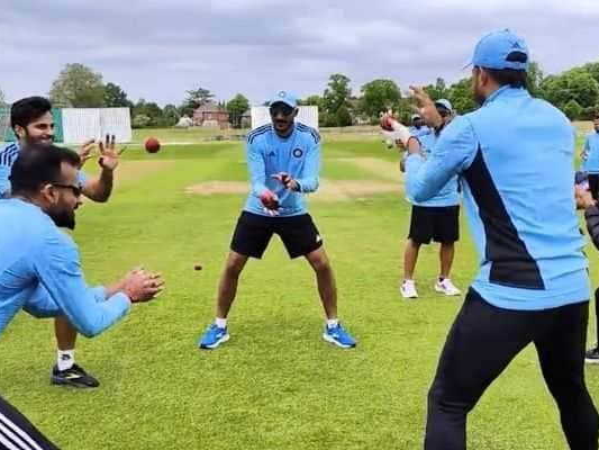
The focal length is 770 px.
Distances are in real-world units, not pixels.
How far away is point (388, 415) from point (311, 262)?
6.49ft

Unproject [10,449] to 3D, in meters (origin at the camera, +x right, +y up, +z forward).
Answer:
(-1.14, -0.88, 3.03)

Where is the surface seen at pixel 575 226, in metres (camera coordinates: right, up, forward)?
(1.38, -0.01, 3.89)

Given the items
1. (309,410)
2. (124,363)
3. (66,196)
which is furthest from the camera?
(124,363)

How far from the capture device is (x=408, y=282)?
8.88 meters

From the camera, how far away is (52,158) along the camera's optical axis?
3329mm

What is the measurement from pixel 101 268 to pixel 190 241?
254 centimetres

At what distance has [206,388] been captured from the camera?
19.5 ft

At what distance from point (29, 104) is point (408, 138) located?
2.60 m

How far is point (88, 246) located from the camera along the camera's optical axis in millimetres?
12499

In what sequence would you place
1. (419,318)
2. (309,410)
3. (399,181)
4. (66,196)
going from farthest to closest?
(399,181) → (419,318) → (309,410) → (66,196)

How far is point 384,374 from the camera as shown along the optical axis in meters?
6.29

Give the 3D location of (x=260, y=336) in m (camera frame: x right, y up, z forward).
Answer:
(-0.37, -1.06, 7.32)

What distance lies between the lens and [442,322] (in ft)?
25.7

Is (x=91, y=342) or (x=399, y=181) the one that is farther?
(x=399, y=181)

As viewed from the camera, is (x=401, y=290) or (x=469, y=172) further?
(x=401, y=290)

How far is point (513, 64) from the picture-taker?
3.74 metres

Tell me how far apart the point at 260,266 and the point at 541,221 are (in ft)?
24.0

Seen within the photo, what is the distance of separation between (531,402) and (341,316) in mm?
2690

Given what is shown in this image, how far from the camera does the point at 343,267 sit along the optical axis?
35.0 ft

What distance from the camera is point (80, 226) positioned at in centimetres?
1478

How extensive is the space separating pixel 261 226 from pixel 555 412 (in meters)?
2.92

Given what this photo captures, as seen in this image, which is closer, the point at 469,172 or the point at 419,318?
the point at 469,172
